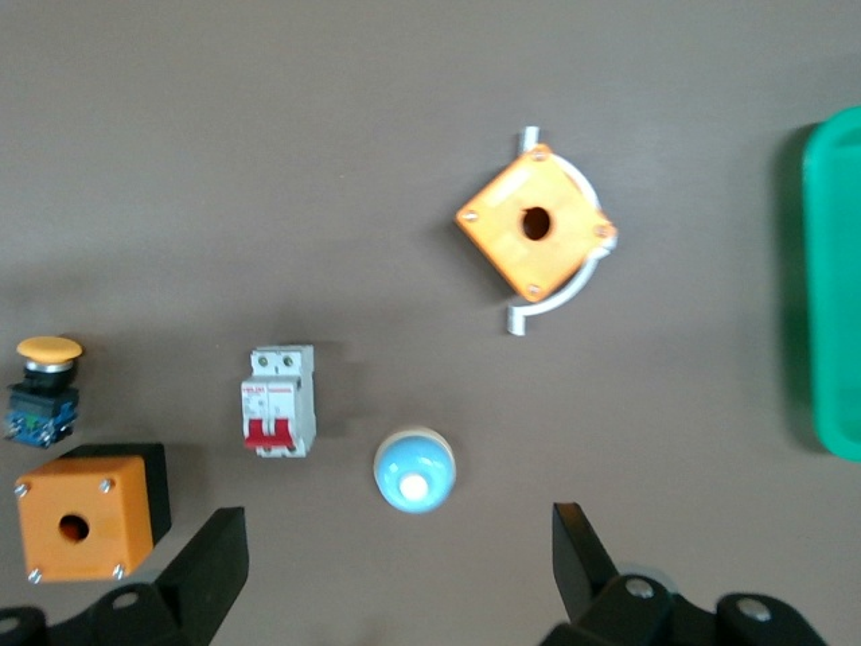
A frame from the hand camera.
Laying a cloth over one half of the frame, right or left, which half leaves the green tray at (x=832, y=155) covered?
right

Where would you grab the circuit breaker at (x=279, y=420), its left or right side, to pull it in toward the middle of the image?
right

